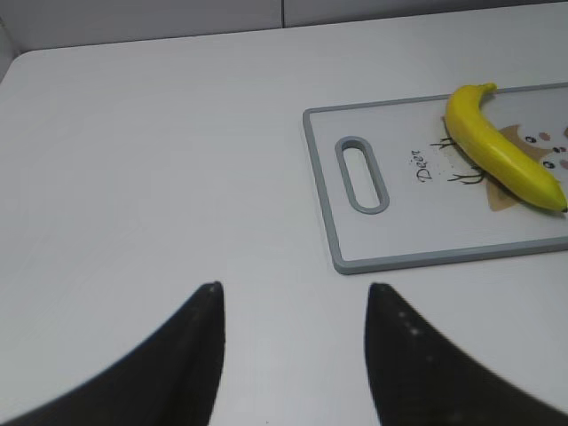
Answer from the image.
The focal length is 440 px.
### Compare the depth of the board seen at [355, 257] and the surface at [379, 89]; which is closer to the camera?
the board seen at [355, 257]

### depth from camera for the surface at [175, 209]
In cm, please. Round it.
around 43 cm

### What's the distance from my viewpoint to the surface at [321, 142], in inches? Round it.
around 19 in

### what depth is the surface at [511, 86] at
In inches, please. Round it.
around 22 in

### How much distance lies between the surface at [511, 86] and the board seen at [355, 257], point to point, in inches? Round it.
around 13 in

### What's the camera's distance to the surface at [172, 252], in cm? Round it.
around 40 cm

